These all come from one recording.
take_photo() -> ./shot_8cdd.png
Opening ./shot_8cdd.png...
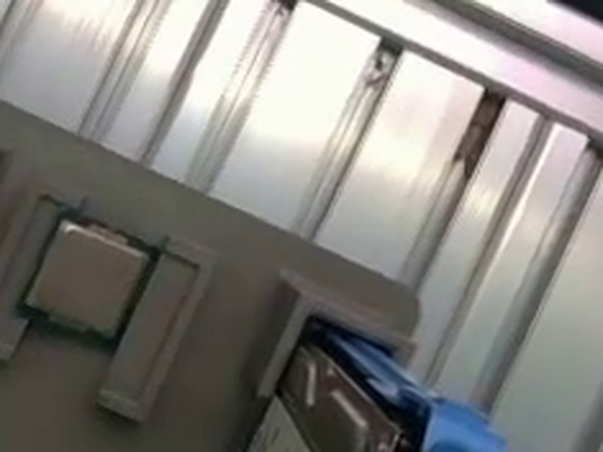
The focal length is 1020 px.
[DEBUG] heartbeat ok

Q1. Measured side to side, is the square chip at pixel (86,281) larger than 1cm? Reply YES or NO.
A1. YES

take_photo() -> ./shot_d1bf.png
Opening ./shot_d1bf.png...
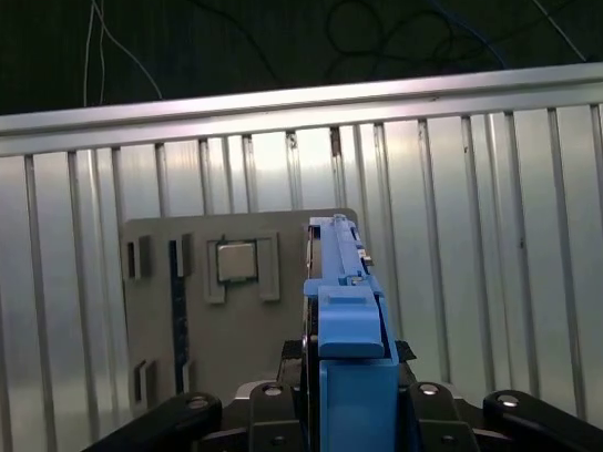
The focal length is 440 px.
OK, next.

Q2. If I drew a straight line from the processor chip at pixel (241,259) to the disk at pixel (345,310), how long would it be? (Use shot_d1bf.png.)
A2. about 26.7cm

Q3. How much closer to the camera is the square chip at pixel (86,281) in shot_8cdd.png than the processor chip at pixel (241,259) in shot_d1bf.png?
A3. 5.1cm

